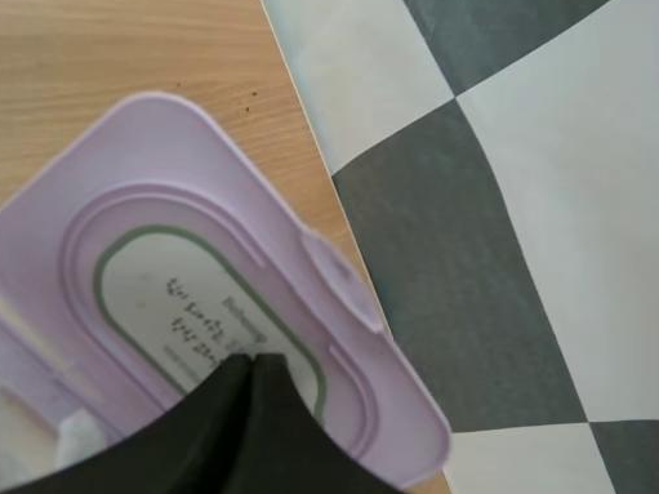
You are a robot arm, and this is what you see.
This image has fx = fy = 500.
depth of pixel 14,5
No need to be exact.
0.22 metres.
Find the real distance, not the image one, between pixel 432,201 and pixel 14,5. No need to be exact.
0.22 metres.
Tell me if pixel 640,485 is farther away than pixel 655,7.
Yes.
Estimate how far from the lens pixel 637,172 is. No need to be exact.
0.18 metres.
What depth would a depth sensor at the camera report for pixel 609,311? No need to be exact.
0.19 metres.
